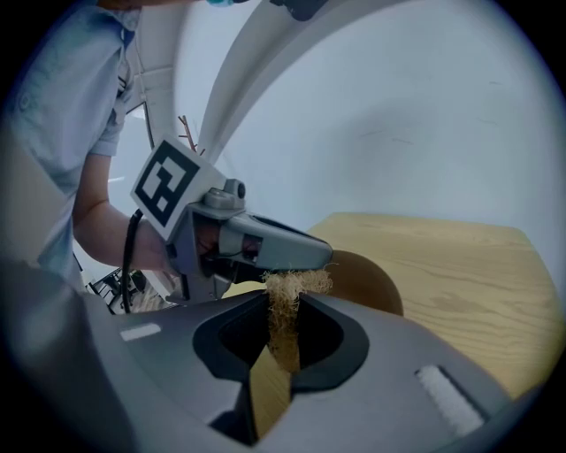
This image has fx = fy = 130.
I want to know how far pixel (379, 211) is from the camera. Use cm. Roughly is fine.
Its depth is about 35 cm.

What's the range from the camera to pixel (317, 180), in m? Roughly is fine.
Depth: 0.47 m.

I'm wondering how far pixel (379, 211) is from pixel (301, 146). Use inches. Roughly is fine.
Somewhere around 14 in.

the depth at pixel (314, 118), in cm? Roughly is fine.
About 35 cm from the camera.

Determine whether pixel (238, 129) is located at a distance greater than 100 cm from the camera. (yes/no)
no

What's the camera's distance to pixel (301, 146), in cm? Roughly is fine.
Somewhere near 44 cm.

